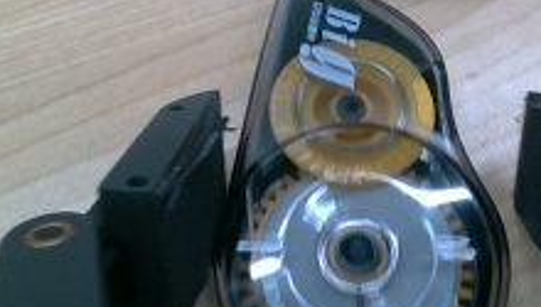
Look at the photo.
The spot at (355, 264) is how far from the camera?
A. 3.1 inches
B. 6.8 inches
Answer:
A
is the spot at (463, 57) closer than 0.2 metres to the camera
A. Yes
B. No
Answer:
A
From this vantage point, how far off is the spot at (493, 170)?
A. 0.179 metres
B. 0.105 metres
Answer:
B
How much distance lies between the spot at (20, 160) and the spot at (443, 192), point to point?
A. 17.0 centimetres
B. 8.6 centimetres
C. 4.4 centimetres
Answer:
B
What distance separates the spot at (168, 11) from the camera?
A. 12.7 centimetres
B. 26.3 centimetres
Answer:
A
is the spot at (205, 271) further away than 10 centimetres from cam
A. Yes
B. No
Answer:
B
